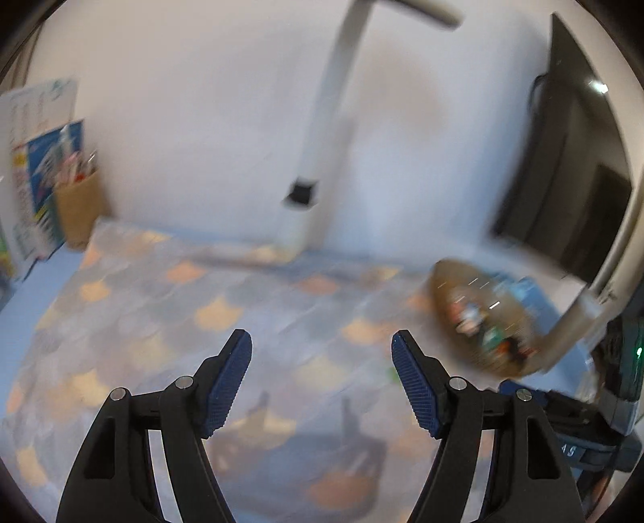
Which one is closer to the lens, the spot at pixel (405,465) or the spot at pixel (188,298), in this image? spot at pixel (405,465)
How far into the scene is the spot at pixel (393,303), counting from the camera, in inches? Roughly is fine. Just the number. 15
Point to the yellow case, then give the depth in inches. yellow case not found
